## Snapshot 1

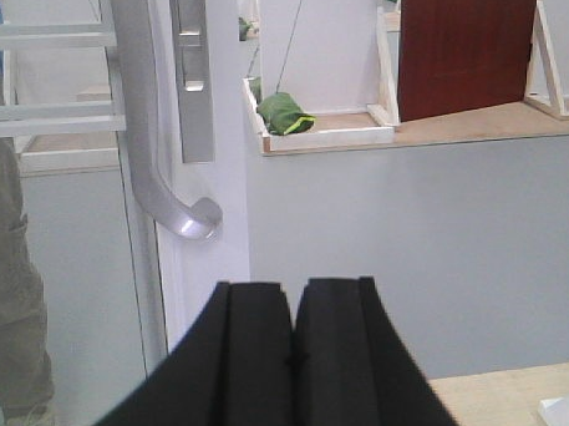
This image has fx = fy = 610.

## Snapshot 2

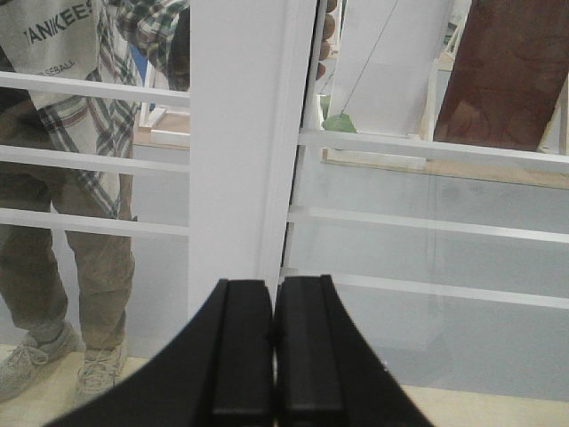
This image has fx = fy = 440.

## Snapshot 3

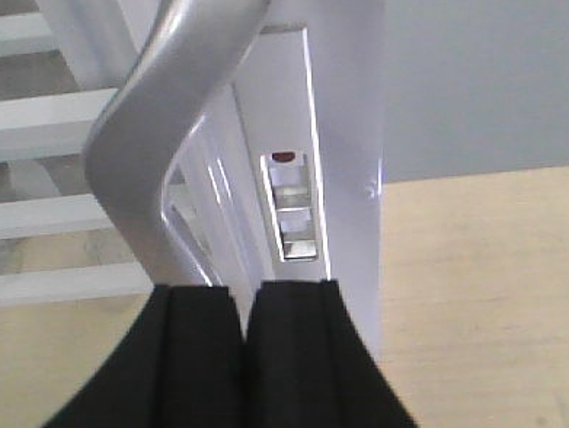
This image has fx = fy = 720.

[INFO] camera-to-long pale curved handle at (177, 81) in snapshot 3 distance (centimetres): 20.3
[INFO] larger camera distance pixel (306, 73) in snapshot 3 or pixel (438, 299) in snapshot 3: pixel (438, 299) in snapshot 3
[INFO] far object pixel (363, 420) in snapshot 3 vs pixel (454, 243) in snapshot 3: pixel (454, 243) in snapshot 3
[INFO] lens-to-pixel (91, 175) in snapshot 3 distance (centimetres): 23.7
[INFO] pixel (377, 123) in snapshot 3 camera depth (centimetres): 30.5
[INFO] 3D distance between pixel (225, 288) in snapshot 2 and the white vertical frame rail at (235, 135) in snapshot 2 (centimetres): 21.9
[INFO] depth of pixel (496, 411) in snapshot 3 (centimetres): 112.3
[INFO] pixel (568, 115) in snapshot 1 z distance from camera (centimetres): 309.8
